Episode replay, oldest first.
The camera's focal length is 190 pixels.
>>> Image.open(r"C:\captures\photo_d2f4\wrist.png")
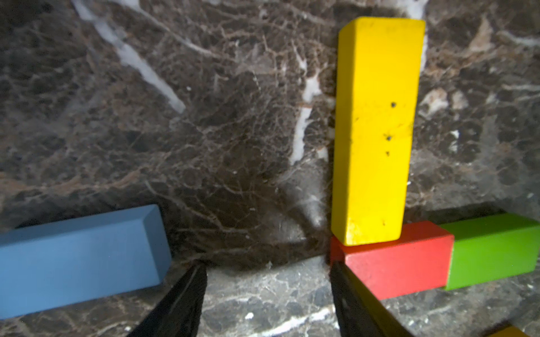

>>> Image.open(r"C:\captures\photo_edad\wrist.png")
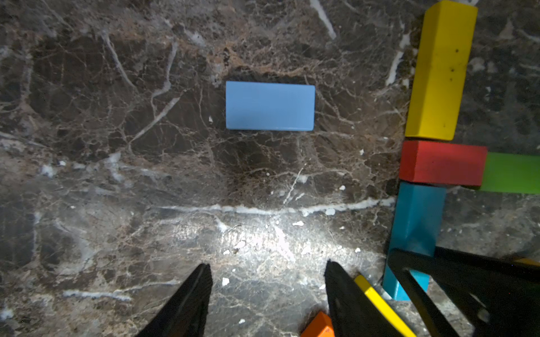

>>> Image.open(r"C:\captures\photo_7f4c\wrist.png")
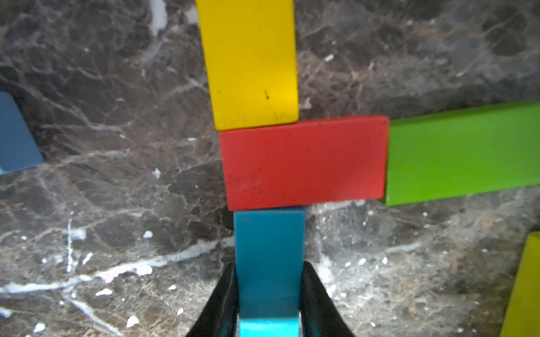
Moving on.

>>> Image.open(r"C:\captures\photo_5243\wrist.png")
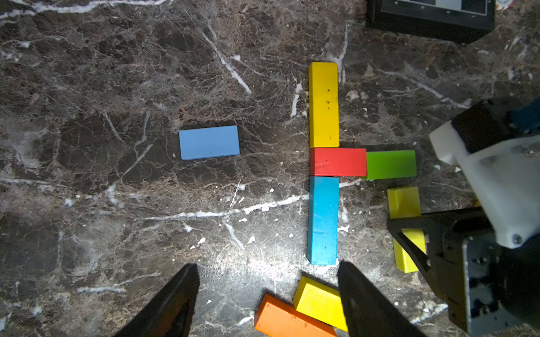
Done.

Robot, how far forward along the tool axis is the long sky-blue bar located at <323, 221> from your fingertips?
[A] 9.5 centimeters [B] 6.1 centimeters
[A]
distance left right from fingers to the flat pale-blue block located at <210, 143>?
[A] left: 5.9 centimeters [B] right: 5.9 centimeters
[A]
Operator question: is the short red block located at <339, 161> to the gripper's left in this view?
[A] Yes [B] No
[B]
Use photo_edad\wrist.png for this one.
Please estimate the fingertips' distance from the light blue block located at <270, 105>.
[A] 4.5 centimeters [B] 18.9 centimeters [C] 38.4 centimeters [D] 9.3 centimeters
[D]
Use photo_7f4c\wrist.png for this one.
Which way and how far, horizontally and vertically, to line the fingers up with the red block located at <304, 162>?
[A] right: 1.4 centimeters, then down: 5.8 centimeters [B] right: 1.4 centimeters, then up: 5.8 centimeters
[B]
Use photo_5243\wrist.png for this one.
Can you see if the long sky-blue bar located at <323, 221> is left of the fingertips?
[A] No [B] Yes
[A]
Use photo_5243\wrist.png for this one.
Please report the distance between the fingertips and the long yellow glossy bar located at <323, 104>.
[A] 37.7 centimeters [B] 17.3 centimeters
[B]
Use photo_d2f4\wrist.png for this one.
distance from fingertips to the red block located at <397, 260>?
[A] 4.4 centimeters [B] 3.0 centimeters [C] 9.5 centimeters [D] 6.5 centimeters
[D]
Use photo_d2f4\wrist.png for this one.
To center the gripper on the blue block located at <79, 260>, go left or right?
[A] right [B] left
[B]
